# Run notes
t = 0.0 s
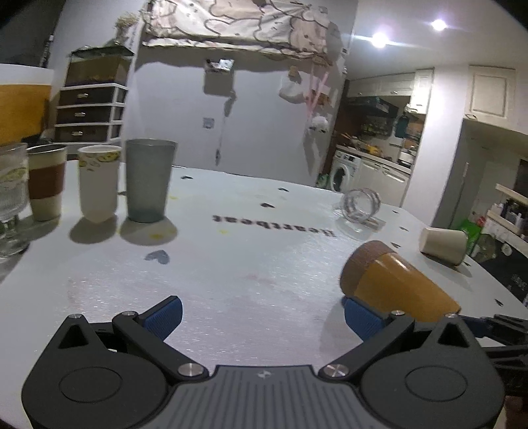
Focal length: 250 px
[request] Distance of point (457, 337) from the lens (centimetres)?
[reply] Approximately 6.7 cm.
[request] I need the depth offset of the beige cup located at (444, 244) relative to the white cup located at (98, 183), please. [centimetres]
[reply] Approximately 15.8 cm.
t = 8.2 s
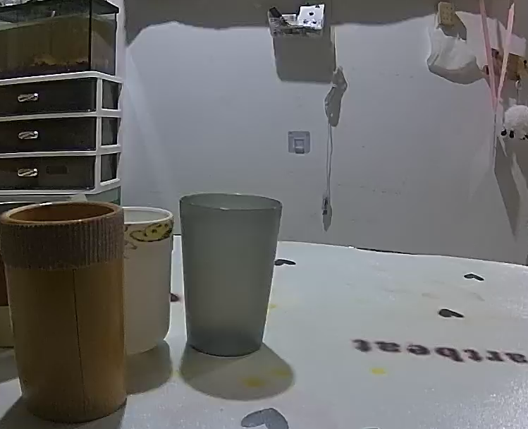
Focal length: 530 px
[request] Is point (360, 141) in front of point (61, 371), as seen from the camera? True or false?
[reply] False.
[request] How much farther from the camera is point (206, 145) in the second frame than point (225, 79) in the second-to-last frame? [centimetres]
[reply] 31.2 cm.
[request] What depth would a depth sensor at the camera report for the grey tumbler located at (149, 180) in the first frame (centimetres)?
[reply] Approximately 29.3 cm.
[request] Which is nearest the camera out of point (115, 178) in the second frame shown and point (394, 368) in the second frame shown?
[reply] Point (394, 368) in the second frame shown.
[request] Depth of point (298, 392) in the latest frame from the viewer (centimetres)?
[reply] Approximately 33.2 cm.
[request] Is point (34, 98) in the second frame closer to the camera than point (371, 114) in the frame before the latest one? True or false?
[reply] True.
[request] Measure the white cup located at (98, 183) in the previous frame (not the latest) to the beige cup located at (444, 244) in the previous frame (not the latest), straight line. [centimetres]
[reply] Approximately 61.6 cm.
